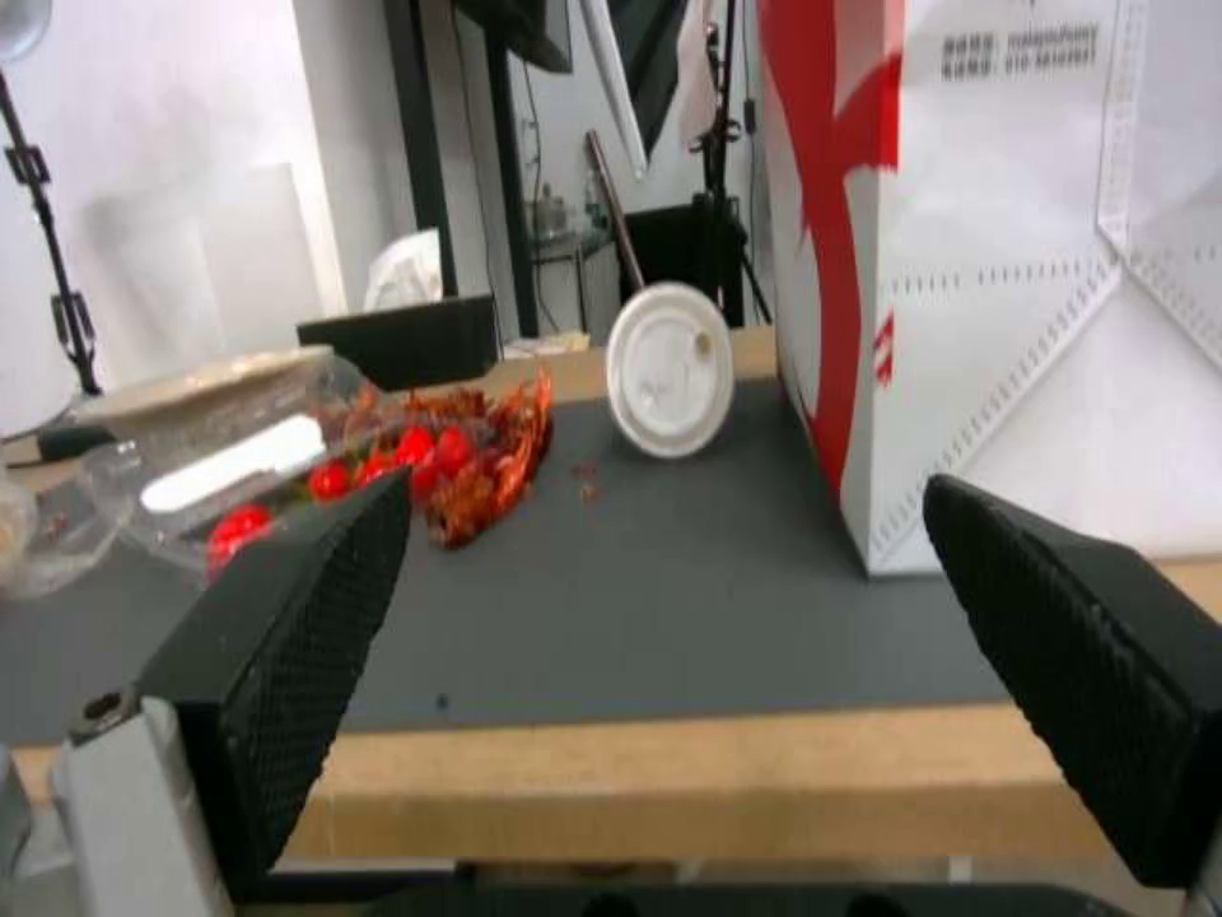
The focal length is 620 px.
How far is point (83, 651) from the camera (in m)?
0.33
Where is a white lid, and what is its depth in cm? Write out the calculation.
Pixel: (668, 352)
Edges: (608, 374), (732, 366)
Size in pixels = √((732 − 608)² + (374 − 366)²) = 124 px
Actual size ≈ 8.5 cm
Depth = focal length × actual size / size in pixels = 620 × 8.5 / 124 = 42.5 cm
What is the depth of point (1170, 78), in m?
0.23
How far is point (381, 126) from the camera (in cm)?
98.7
